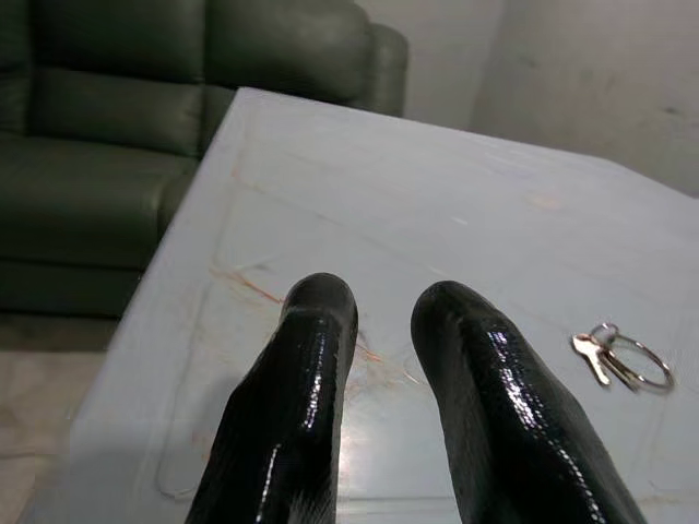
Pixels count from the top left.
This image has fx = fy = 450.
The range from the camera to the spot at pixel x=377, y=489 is 15 centimetres.
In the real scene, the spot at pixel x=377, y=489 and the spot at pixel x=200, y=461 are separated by 6 centimetres, point to point.
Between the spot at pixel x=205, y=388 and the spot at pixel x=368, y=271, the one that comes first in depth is the spot at pixel x=205, y=388.
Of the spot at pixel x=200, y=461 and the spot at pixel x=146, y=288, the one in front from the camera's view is the spot at pixel x=200, y=461.
